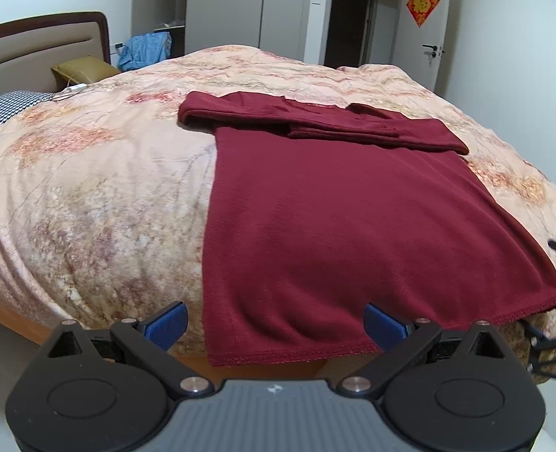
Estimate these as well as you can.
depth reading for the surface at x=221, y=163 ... 29.0 centimeters
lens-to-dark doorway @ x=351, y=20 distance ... 327.4 centimeters
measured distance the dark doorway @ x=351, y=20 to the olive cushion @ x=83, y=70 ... 380.1 centimeters
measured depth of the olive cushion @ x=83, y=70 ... 119.2 centimeters
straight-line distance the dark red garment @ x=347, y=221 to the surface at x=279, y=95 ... 52.9 centimeters
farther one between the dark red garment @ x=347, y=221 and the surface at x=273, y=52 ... the surface at x=273, y=52
